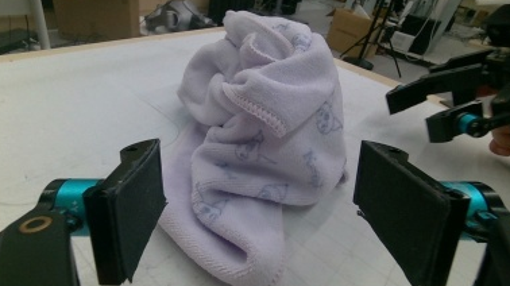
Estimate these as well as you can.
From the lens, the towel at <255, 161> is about 18.2 centimeters away.
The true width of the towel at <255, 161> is 13.4 centimeters.
